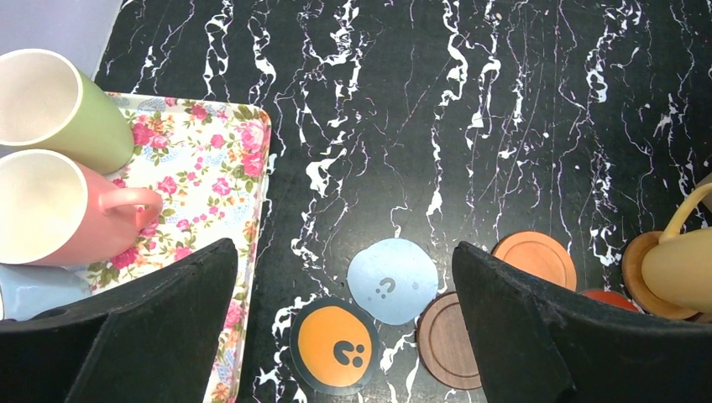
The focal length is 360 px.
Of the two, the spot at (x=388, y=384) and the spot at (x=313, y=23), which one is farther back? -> spot at (x=313, y=23)
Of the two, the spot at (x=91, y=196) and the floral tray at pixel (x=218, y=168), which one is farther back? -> floral tray at pixel (x=218, y=168)
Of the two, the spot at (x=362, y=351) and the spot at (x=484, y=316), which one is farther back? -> spot at (x=362, y=351)
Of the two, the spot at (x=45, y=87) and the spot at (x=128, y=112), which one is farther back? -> spot at (x=128, y=112)
